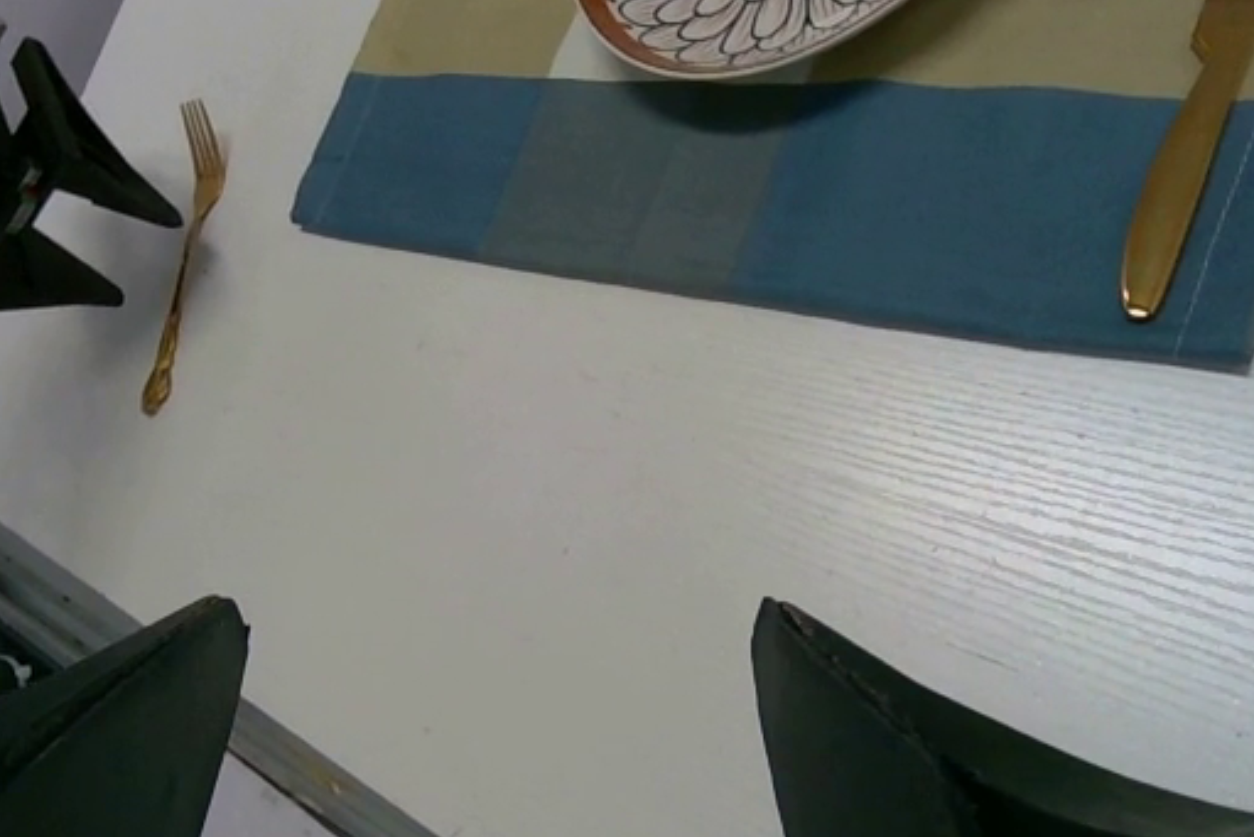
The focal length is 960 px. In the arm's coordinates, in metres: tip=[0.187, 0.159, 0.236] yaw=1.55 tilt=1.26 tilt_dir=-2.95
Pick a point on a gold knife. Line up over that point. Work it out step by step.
Gold knife: at (1228, 30)
Going straight down, the gripper lands at: (868, 735)
Error right in the picture ~ 0.143 m
Error up in the picture ~ 0.227 m
Picture right, in the arm's axes = (cos(yaw), sin(yaw)) = (cos(1.55), sin(1.55)) = (0.021, 1.000)
Picture up, in the arm's axes = (-sin(yaw), cos(yaw)) = (-1.000, 0.021)
Move = error right * picture right + error up * picture up = 0.143 * (0.021, 1.000) + 0.227 * (-1.000, 0.021) = (-0.224, 0.148) m
Goal = tip + move = (0.187, 0.159) + (-0.224, 0.148) = (-0.037, 0.307) m
Distance to move = sqrt((-0.224)**2 + 0.148**2) = 0.268 m
Lined up to begin with (within 0.02 m)? 0.268 >= 0.02, so no
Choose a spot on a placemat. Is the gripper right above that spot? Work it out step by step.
Placemat: at (938, 177)
Going straight down, the gripper lands at: (868, 735)
Error right in the picture ~ 0.048 m
Error up in the picture ~ 0.204 m
Picture right, in the arm's axes = (cos(yaw), sin(yaw)) = (cos(1.55), sin(1.55)) = (0.021, 1.000)
Picture up, in the arm's axes = (-sin(yaw), cos(yaw)) = (-1.000, 0.021)
Move = error right * picture right + error up * picture up = 0.048 * (0.021, 1.000) + 0.204 * (-1.000, 0.021) = (-0.203, 0.052) m
Goal = tip + move = (0.187, 0.159) + (-0.203, 0.052) = (-0.016, 0.211) m
Distance to move = sqrt((-0.203)**2 + 0.052**2) = 0.210 m
Lined up (within 0.02 m)? 0.210 >= 0.02, so no
